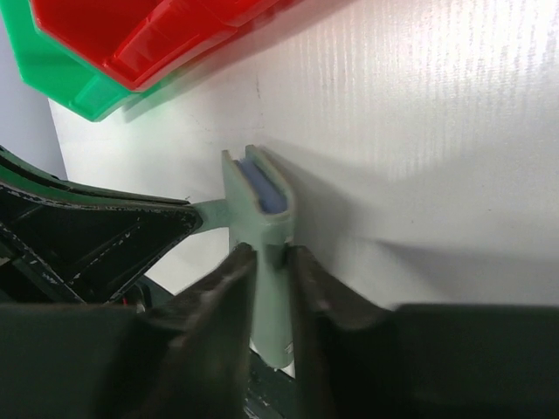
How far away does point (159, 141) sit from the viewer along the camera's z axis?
0.288m

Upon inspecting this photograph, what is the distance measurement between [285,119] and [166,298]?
0.283 metres

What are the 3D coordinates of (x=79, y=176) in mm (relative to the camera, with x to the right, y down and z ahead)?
(-329, -55, 542)

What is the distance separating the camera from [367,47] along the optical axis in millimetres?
134

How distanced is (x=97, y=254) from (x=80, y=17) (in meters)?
0.144

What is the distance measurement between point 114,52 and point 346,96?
5.93 inches

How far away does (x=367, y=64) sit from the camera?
0.444 ft

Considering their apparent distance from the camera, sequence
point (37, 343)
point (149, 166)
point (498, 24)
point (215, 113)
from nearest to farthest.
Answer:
point (37, 343) → point (498, 24) → point (215, 113) → point (149, 166)

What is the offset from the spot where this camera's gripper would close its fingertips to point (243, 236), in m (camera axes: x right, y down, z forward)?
(-0.017, -0.005, 0.020)

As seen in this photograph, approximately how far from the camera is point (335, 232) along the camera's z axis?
170 mm

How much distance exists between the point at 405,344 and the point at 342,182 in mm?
133

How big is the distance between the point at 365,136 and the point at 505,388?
0.127 m

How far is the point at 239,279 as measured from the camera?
9.6cm

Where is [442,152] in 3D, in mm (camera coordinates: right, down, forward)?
(58, -21, 123)

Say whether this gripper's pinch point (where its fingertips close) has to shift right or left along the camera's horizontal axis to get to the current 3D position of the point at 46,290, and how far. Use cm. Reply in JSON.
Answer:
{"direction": "left", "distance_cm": 11.2}

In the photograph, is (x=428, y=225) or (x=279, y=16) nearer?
(x=428, y=225)

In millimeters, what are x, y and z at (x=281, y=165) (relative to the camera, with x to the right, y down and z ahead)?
(0, -25, 186)

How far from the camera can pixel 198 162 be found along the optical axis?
249 mm

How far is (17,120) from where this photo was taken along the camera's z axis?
605mm

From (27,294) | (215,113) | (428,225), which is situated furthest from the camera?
(215,113)

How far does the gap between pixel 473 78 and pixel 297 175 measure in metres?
0.091

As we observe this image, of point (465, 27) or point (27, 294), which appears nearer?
point (465, 27)

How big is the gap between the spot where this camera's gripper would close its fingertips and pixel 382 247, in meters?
0.048

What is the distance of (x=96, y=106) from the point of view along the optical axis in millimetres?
282

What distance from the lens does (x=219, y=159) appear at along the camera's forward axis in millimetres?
228

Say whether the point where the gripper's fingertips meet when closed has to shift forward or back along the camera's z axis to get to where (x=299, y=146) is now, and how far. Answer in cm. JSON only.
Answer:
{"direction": "forward", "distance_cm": 2.4}

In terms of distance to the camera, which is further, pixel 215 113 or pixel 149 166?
pixel 149 166
